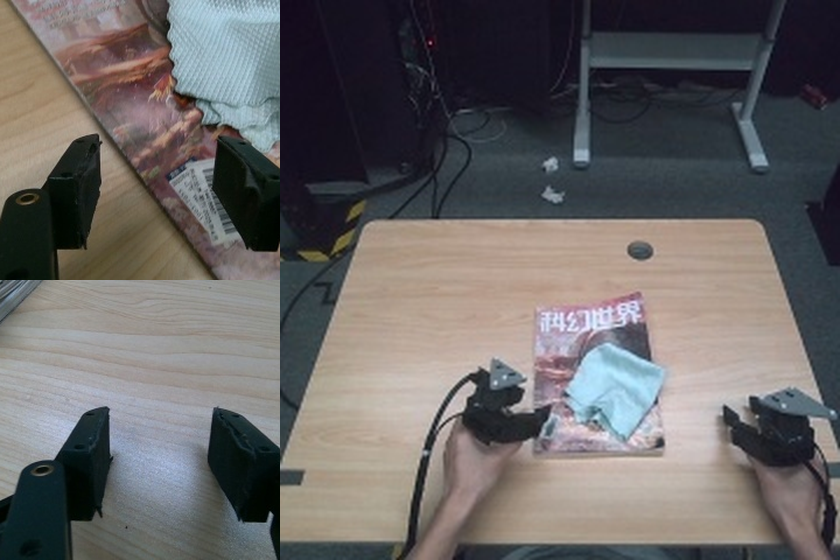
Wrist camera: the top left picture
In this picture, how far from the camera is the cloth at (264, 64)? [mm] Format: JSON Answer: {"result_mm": 166}
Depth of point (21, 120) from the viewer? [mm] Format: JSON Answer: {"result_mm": 134}
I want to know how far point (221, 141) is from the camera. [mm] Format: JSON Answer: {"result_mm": 95}
